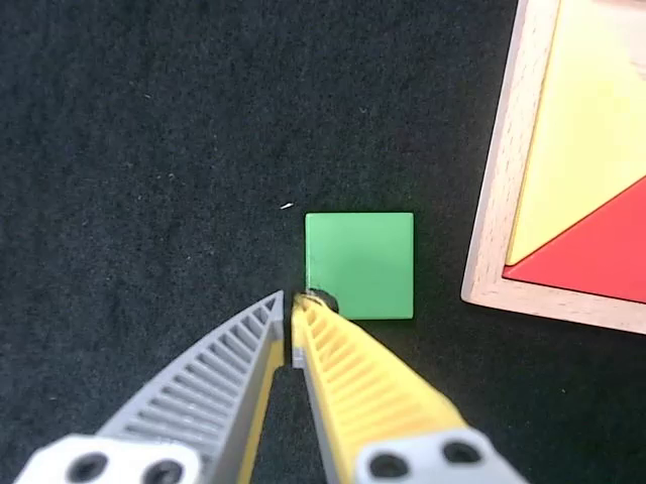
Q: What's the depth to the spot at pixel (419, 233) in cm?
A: About 15.9 centimetres.
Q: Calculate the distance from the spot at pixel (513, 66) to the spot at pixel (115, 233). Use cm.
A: About 14.6 centimetres.
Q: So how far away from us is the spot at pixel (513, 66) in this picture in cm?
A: About 15.4 centimetres.
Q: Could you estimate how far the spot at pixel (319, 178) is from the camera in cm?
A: About 15.8 centimetres.
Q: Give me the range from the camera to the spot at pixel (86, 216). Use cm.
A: About 15.9 centimetres.
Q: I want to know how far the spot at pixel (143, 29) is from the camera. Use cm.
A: About 15.7 centimetres.
